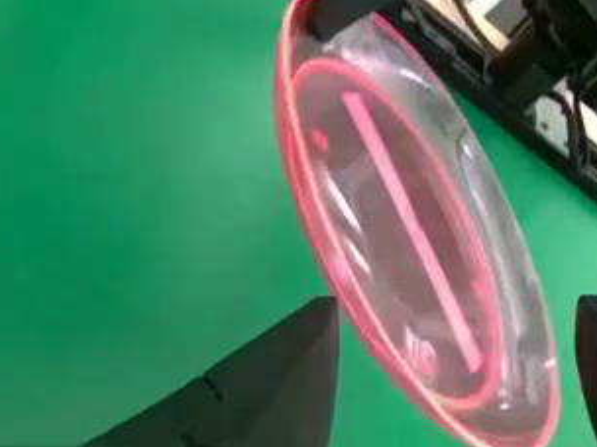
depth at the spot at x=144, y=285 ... 27.7 centimetres.
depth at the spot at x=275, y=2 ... 44.3 centimetres.
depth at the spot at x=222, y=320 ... 28.7 centimetres.
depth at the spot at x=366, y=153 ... 19.5 centimetres.
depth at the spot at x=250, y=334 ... 29.0 centimetres.
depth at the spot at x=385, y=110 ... 21.3 centimetres.
